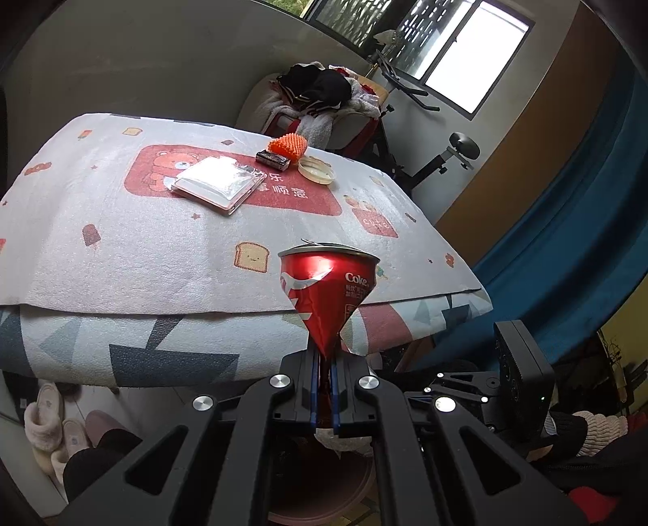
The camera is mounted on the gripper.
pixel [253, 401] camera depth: 6.8cm.
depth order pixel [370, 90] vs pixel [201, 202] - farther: Pixel [370, 90].
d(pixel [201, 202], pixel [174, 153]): 16.0cm.
